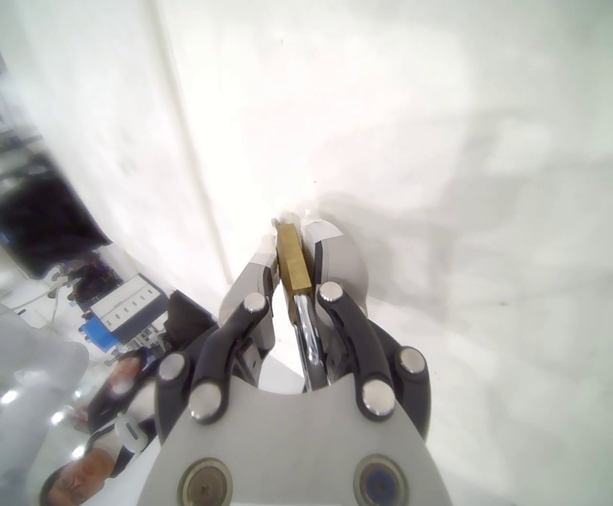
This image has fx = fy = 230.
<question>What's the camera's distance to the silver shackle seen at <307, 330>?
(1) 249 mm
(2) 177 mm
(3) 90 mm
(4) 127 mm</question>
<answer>3</answer>
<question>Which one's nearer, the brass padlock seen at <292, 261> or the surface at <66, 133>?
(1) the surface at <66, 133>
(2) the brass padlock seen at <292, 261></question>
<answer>2</answer>
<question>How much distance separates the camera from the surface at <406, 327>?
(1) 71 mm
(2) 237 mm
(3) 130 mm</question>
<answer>3</answer>
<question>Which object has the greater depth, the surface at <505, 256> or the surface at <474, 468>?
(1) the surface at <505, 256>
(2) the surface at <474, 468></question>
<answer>2</answer>
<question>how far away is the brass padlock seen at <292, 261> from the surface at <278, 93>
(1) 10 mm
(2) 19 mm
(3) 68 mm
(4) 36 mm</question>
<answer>3</answer>
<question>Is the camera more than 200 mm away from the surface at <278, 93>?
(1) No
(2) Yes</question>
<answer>1</answer>
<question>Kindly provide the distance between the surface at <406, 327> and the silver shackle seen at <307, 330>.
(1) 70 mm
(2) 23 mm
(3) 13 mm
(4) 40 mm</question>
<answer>1</answer>
